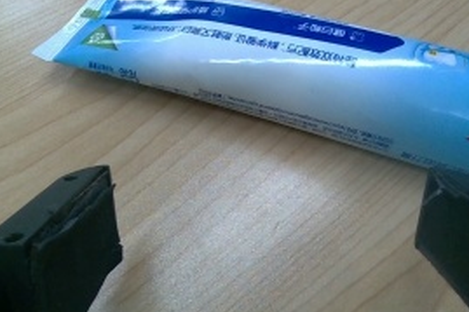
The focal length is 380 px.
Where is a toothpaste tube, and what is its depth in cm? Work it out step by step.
Location: (433, 105)
Endpoints: (321, 135), (347, 25)
Size in the image = √((347 − 321)² + (135 − 25)²) = 113 px
True size ≈ 3.6 cm
Distance = focal length × true size / size in the image = 380 × 3.6 / 113 = 12.1 cm
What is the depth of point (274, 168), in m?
0.13
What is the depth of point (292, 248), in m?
0.12
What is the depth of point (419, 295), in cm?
11.6
